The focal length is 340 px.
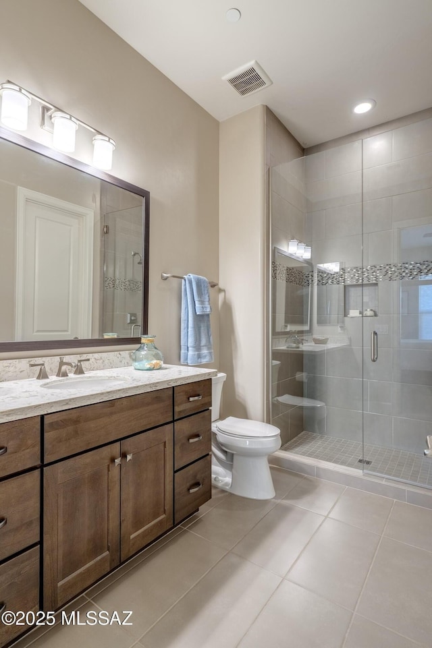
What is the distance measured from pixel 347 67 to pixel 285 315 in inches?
68.6

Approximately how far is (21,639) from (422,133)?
3.71m

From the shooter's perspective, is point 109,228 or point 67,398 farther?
point 109,228

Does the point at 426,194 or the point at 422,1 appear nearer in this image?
the point at 422,1

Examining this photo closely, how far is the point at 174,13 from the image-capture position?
1.86 meters

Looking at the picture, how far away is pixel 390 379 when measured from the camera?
106 inches

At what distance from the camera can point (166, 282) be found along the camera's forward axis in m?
2.32

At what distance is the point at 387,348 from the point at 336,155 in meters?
1.66

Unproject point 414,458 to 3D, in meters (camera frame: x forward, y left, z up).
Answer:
(2.47, -1.44, -0.98)

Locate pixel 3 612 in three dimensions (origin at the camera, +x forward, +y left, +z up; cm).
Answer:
(100, 63, -85)

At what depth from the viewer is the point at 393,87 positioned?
2418 mm

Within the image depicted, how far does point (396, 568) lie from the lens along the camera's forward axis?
1515mm

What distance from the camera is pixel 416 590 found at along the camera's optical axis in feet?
4.56

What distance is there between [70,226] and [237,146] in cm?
167

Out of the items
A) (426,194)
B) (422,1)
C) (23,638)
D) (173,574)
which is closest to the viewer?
(23,638)

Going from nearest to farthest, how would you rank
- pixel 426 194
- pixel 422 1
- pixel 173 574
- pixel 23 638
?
1. pixel 23 638
2. pixel 173 574
3. pixel 422 1
4. pixel 426 194

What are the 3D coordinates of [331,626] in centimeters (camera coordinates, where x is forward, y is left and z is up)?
(122, -42, -109)

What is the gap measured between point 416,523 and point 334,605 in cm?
82

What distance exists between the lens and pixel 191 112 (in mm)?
2559

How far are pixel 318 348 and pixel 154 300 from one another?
5.03 ft

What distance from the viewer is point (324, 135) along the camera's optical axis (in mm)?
3080

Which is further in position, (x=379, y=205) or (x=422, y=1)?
(x=379, y=205)

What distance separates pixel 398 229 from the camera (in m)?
2.62
